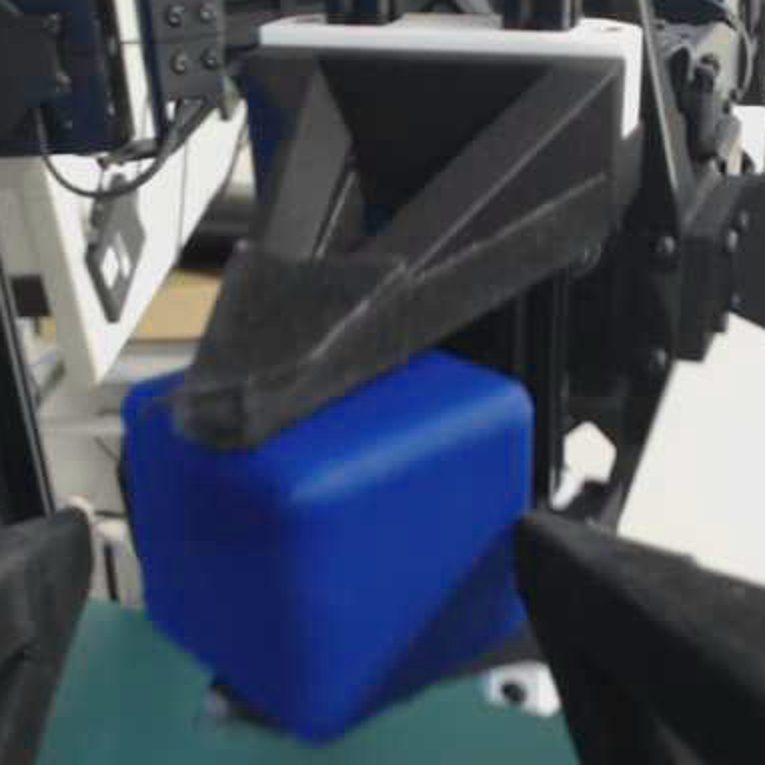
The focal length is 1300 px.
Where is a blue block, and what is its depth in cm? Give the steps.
Position in the image: (329, 565)
Endpoints: (326, 410), (353, 723)
Span in the image = sqrt((353 - 326)^2 + (723 - 410)^2) = 314 px
Actual span: about 3.9 cm
Depth = focal length * actual span / span in the image = 1300 * 3.9 / 314 = 16.1 cm
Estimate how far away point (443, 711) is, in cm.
74.7
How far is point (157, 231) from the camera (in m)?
1.154
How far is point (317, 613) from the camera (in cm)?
15.3
